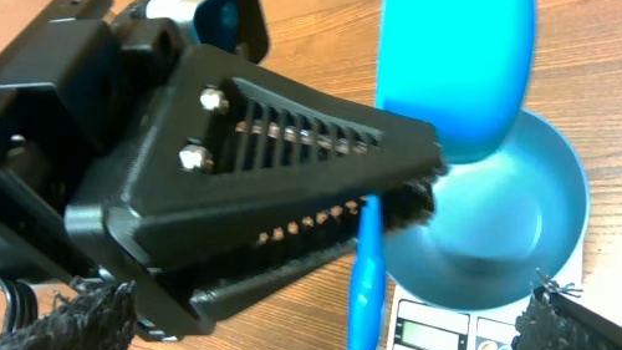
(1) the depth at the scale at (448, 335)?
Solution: approximately 353 millimeters
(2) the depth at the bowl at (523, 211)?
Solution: approximately 336 millimeters
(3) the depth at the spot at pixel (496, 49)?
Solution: approximately 109 millimeters
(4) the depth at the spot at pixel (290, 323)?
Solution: approximately 471 millimeters
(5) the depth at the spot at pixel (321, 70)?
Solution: approximately 603 millimeters
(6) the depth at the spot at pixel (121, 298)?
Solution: approximately 92 millimeters
